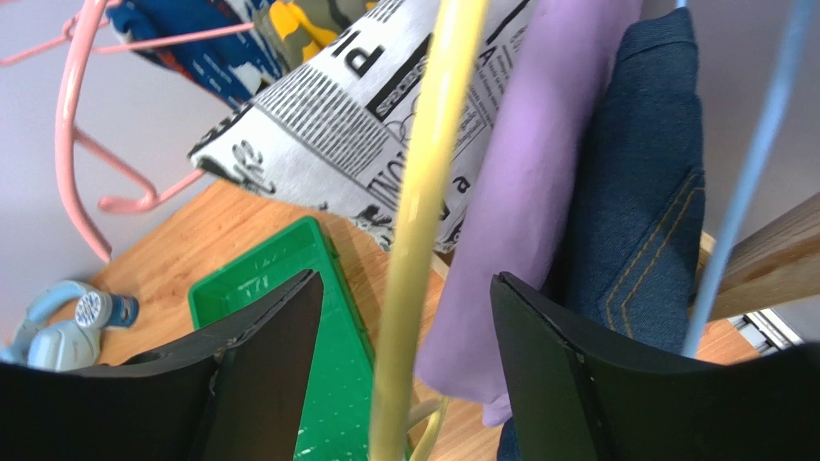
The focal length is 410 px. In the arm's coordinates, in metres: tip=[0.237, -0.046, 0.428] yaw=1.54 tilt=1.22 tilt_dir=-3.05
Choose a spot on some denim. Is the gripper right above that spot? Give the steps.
Denim: pixel (639, 298)
Where the gripper would land: (512, 340)
Gap right in the picture ≈ 0.087 m
Gap up in the picture ≈ -0.003 m
Picture right, in the arm's axes = (cos(yaw), sin(yaw)) = (cos(1.54), sin(1.54)) = (0.031, 1.000)
Picture up, in the arm's axes = (-sin(yaw), cos(yaw)) = (-1.000, 0.031)
Move = gap right * picture right + gap up * picture up = 0.087 * (0.031, 1.000) + (-0.003) * (-1.000, 0.031) = (0.006, 0.087) m
Goal = tip + move = (0.237, -0.046) + (0.006, 0.087) = (0.243, 0.041) m
Distance to move = sqrt(0.006^2 + 0.087^2) = 0.087 m
Lined up (within 0.02 m)? 0.087 >= 0.02, so no
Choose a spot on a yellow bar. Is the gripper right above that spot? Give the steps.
Yellow bar: pixel (459, 21)
Where the gripper would land: (512, 340)
Gap right in the picture ≈ 0.035 m, after correcting for the viewing angle (in raw pixels, the point is left of the landing spot)
Gap up in the picture ≈ 0.051 m
Picture right, in the arm's axes = (cos(yaw), sin(yaw)) = (cos(1.54), sin(1.54)) = (0.031, 1.000)
Picture up, in the arm's axes = (-sin(yaw), cos(yaw)) = (-1.000, 0.031)
Move = gap right * picture right + gap up * picture up = 0.035 * (0.031, 1.000) + 0.051 * (-1.000, 0.031) = (-0.050, 0.037) m
Goal = tip + move = (0.237, -0.046) + (-0.050, 0.037) = (0.187, -0.009) m
Distance to move = sqrt((-0.050)^2 + 0.037^2) = 0.062 m
Lined up (within 0.02 m)? 0.062 >= 0.02, so no
